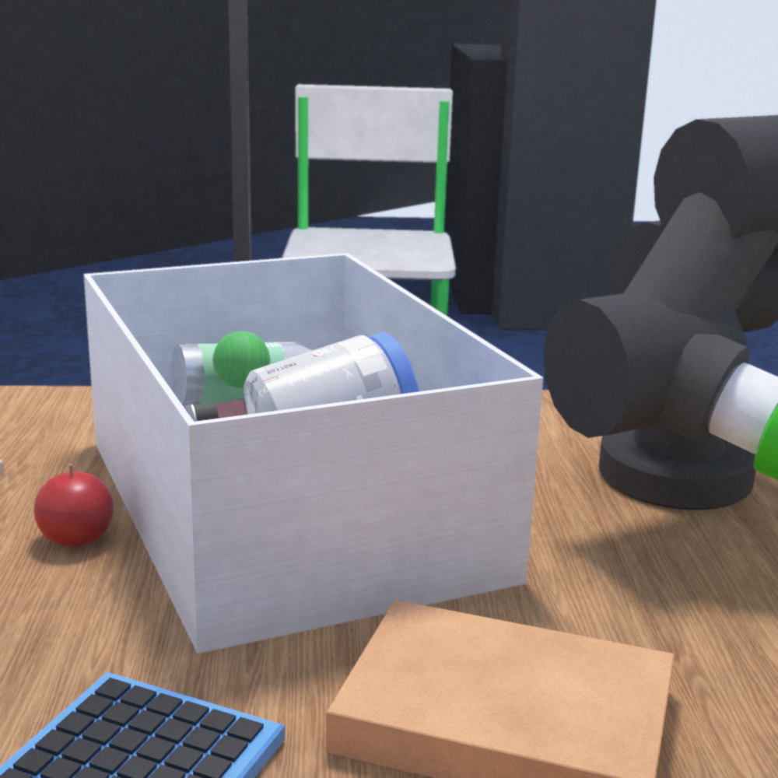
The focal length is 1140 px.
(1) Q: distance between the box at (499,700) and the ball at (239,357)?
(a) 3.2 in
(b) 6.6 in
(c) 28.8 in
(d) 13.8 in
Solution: d
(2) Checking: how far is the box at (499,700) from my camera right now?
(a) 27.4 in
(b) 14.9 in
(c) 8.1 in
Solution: a
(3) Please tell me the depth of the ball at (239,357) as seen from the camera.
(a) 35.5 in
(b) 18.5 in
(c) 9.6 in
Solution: a
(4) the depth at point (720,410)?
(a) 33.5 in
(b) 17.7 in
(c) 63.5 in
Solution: a
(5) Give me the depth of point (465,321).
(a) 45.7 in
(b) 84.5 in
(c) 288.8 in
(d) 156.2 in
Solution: d
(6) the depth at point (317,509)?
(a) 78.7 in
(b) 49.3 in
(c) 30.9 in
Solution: c
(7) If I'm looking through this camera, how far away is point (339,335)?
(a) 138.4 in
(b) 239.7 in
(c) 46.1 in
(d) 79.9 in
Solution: c
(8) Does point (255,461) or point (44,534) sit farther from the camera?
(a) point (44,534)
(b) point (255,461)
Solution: a
